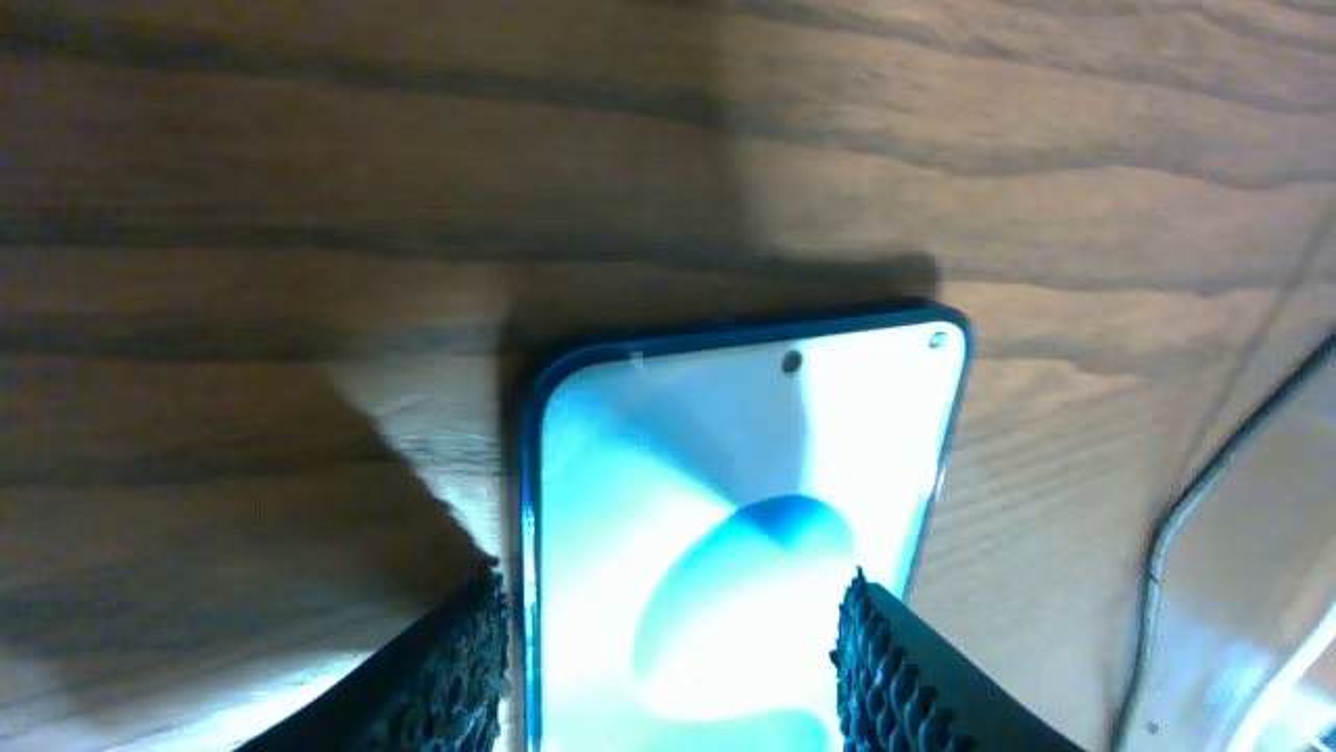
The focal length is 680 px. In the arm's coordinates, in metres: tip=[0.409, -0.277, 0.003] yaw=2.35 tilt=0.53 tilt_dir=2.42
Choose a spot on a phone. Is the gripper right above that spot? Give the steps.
Phone: at (735, 448)
Spot straight below the gripper: (654, 601)
Offset right in the picture ≈ 0.013 m
Offset up in the picture ≈ 0.023 m
Picture right, in the arm's axes = (cos(yaw), sin(yaw)) = (cos(2.35), sin(2.35)) = (-0.703, 0.711)
Picture up, in the arm's axes = (-sin(yaw), cos(yaw)) = (-0.711, -0.703)
Move = offset right * picture right + offset up * picture up = 0.013 * (-0.703, 0.711) + 0.023 * (-0.711, -0.703) = (-0.025, -0.007) m
Target = tip + move = (0.409, -0.277) + (-0.025, -0.007) = (0.384, -0.284) m
Distance to move = sqrt((-0.025)^2 + (-0.007)^2) = 0.026 m
Lined up (within 0.02 m)? 0.026 >= 0.02, so no
